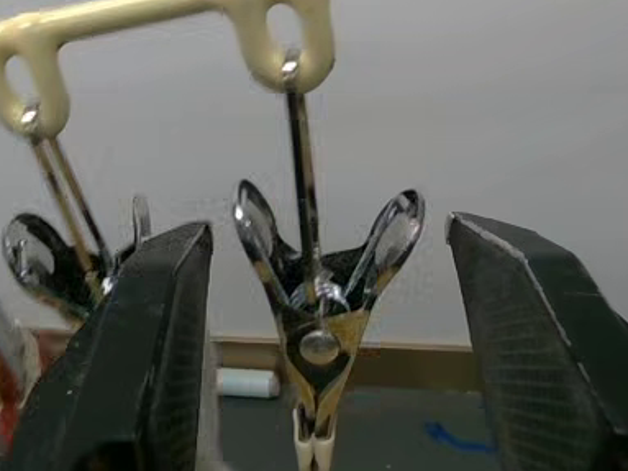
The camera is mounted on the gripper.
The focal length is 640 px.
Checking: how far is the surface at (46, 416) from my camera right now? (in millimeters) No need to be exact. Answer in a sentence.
From the lens, the surface at (46, 416) is about 64 mm away.
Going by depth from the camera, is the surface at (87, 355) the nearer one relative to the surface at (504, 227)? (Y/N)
Y
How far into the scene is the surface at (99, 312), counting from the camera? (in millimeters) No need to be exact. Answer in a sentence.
From the lens, the surface at (99, 312) is about 75 mm away.
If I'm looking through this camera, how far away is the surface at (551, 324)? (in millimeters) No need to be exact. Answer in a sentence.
The camera sees the surface at (551, 324) at a depth of 74 mm.
